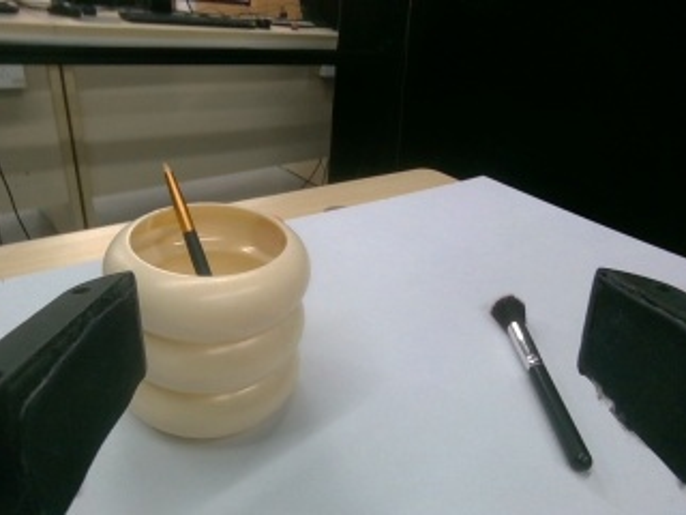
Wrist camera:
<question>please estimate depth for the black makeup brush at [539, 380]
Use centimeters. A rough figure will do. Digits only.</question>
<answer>31</answer>
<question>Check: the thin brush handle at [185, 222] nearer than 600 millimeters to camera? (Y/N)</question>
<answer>Y</answer>
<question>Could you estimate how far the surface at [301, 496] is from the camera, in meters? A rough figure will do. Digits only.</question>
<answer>0.22</answer>
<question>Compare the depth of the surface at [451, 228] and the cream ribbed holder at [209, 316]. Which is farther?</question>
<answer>surface at [451, 228]</answer>
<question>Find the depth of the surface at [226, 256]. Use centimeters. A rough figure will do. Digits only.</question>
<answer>28</answer>
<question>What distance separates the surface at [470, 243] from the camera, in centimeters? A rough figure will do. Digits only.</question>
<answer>49</answer>
